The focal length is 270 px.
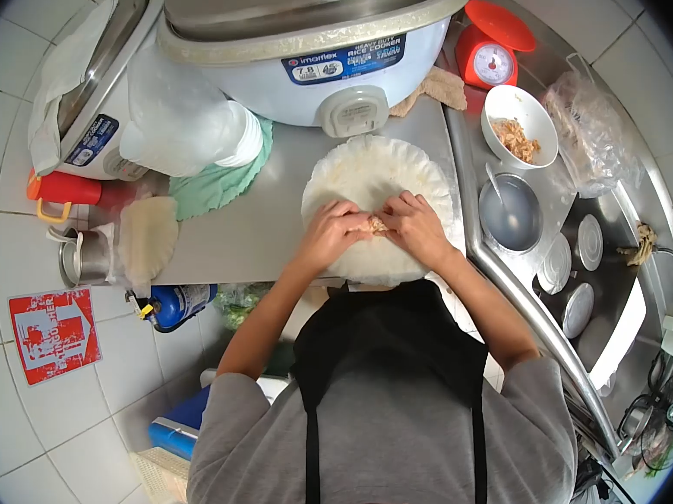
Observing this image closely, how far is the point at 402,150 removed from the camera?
42.8 centimetres

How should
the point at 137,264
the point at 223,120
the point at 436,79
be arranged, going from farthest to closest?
1. the point at 137,264
2. the point at 436,79
3. the point at 223,120

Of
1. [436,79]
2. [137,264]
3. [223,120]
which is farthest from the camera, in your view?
[137,264]

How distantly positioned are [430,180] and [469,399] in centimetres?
34.4

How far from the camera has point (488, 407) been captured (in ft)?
0.727

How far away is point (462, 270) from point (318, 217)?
0.744ft

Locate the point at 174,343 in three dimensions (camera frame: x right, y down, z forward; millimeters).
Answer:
(-667, 375, 897)

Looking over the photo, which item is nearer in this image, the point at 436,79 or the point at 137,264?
the point at 436,79

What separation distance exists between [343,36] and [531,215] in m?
0.473

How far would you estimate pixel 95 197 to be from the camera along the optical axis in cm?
52.4

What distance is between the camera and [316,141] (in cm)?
48.6

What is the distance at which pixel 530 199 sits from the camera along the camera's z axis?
41.9 centimetres

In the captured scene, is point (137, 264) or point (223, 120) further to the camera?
point (137, 264)

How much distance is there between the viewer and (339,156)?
0.443m

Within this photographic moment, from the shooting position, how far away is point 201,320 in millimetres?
1123

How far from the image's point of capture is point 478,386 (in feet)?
0.769

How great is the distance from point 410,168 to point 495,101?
300 millimetres

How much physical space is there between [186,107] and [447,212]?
0.446m

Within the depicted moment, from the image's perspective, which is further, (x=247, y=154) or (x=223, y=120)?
(x=247, y=154)

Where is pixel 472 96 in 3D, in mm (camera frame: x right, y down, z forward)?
(305, -347, 458)

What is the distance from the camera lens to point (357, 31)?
0.569 ft

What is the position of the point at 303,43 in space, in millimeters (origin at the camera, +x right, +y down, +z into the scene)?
(-26, -185, 179)

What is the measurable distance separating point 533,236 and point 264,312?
0.514 metres
